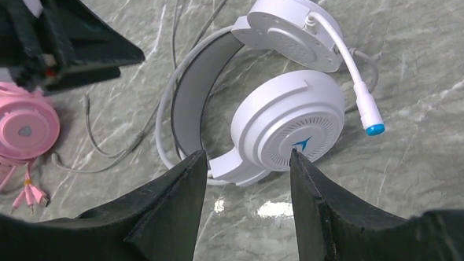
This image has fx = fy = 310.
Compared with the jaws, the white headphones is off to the right.
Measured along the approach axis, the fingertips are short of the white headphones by 7 centimeters.
